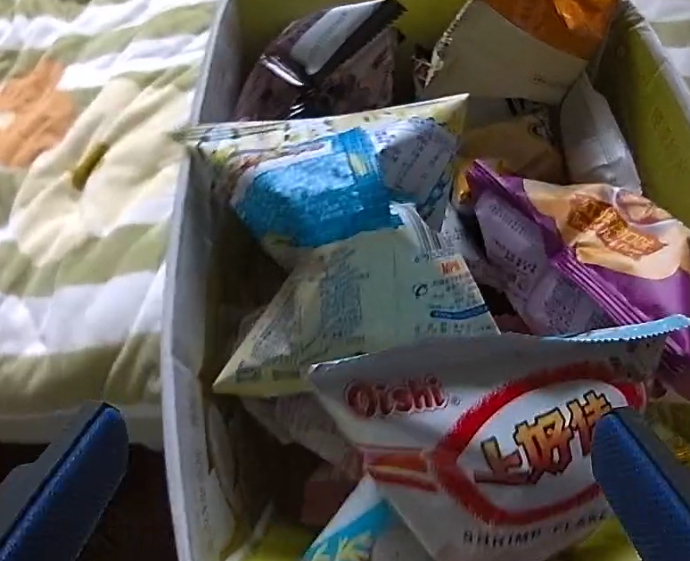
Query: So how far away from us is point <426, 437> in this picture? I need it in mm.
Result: 138 mm
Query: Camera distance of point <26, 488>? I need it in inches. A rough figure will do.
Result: 3 in
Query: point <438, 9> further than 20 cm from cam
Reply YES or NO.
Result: YES
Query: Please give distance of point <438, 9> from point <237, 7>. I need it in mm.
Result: 124 mm
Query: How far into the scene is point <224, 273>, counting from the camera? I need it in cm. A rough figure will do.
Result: 24 cm
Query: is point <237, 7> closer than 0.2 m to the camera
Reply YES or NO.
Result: NO
